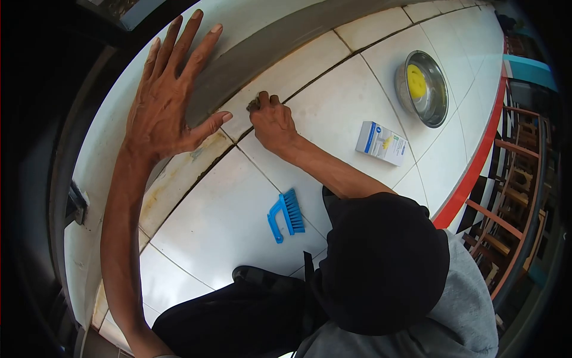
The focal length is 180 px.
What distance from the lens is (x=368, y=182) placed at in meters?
0.299

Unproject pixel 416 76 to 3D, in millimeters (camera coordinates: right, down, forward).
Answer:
(349, -299, 357)

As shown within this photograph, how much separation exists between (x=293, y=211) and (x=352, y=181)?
19.1 cm

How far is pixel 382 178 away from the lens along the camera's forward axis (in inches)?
19.35

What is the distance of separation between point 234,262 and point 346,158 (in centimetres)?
42.4

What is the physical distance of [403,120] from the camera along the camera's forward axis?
0.460 m

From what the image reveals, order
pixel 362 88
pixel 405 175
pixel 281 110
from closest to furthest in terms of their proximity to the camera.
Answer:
pixel 281 110 → pixel 362 88 → pixel 405 175

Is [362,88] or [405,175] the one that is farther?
[405,175]

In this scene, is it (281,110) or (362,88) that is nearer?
(281,110)

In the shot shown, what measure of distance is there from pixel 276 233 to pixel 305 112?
0.307m

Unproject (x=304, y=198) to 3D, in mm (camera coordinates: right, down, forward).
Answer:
(35, 37, 460)

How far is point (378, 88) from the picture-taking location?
413mm

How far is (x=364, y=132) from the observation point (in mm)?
439

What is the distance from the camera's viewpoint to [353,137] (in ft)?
1.441

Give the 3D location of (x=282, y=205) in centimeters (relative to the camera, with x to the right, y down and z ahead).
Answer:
(-2.2, 5.3, 44.0)

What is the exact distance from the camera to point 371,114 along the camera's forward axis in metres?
0.434

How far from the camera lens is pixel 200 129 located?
0.609 ft

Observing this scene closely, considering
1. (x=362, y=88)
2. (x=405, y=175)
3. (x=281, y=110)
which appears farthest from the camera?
(x=405, y=175)

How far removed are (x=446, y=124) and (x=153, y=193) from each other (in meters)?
1.025

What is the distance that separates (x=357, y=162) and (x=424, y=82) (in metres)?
0.330

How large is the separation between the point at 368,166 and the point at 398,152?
0.100m

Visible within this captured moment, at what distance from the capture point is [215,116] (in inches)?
7.53
